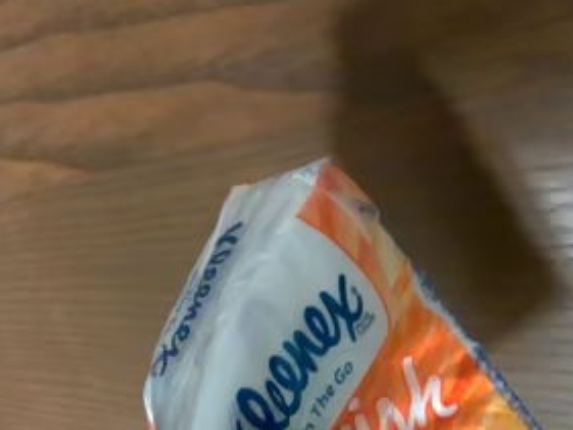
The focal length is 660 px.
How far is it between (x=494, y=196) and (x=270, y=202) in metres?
0.058

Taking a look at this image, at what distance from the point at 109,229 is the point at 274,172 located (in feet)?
0.201

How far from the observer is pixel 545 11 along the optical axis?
112 mm

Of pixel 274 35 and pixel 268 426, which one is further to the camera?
pixel 274 35

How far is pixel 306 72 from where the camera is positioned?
137mm

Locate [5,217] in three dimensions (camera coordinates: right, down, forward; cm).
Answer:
(-9.2, 0.1, 20.9)

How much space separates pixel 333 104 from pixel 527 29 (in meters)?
0.039

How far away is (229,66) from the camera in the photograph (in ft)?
0.476

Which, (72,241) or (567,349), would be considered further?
(72,241)

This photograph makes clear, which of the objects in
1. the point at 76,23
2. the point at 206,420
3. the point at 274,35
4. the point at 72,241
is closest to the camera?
the point at 206,420

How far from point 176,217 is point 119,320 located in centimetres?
5.0

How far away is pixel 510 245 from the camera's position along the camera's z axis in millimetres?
130

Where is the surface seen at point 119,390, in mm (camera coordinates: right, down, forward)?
(-56, 59, 216)

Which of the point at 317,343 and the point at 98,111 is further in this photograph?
the point at 98,111

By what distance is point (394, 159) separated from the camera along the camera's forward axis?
0.135m

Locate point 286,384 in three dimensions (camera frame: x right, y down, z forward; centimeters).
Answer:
(0.0, 2.0, 7.7)

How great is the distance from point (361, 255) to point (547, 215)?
0.179ft

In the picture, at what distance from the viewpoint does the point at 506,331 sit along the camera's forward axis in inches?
5.41

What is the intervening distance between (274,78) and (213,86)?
0.016 metres

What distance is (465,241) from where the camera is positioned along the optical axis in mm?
134

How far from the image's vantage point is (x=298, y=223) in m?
0.081

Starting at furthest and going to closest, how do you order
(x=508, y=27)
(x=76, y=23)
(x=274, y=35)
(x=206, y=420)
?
(x=76, y=23), (x=274, y=35), (x=508, y=27), (x=206, y=420)

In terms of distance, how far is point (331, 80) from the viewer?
0.442 feet
